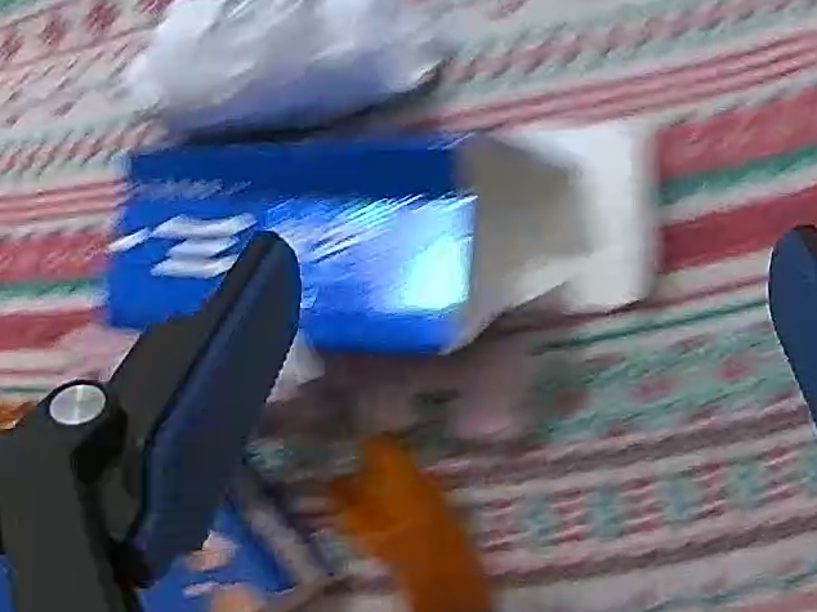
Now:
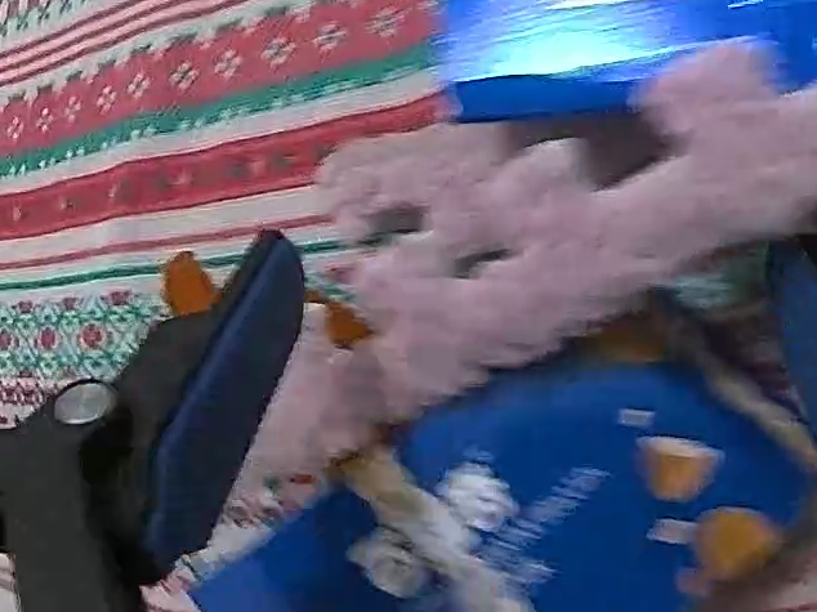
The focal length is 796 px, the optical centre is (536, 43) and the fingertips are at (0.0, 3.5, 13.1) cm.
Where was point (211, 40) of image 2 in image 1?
[19, 242]
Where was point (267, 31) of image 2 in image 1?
[50, 243]
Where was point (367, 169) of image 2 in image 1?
[85, 345]
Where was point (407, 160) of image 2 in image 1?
[108, 345]
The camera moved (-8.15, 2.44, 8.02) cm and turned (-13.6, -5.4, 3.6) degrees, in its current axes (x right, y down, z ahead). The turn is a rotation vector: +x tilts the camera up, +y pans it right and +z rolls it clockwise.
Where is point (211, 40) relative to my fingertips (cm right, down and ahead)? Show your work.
In image 1: (19, 242)
Lens distortion: too large to triangulate
Depth ~ 19.0 cm
Right of the camera ~ -8.2 cm
Down from the camera ~ -0.1 cm
Offset = (right, down, depth) - fingertips = (-8.2, -0.1, 19.0) - (0.0, 3.5, 13.1) = (-8.2, -3.6, 5.9) cm
Would the fingertips close on that exact spot? no
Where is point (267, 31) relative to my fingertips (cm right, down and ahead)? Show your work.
In image 1: (50, 243)
Lens distortion: too large to triangulate
Depth ~ 18.6 cm
Right of the camera ~ -6.5 cm
Down from the camera ~ -0.3 cm
Offset = (right, down, depth) - fingertips = (-6.5, -0.3, 18.6) - (0.0, 3.5, 13.1) = (-6.5, -3.8, 5.5) cm
Would the fingertips close on that exact spot? no
